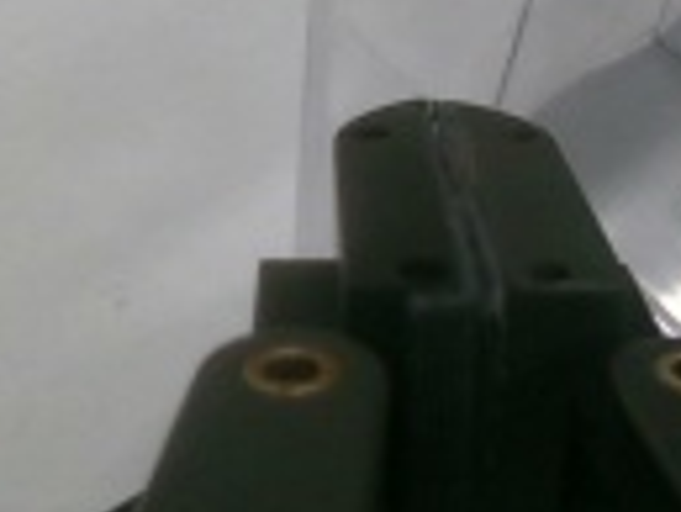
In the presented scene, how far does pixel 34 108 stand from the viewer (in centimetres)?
18.0

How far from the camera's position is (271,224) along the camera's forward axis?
17.0 centimetres

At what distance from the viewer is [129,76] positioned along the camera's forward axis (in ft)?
0.608

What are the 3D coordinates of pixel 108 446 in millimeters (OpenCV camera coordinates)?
(-30, 25, 149)

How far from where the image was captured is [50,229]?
0.168 m

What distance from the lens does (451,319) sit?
8.6cm

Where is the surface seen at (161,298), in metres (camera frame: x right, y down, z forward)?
(-0.025, 0.006, 0.162)

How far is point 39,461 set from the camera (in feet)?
0.482

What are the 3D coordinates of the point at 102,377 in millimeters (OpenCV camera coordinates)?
(-32, 16, 154)

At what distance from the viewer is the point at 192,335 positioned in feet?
0.522

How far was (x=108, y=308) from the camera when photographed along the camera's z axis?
0.160 m

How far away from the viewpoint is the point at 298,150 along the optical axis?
0.175 metres
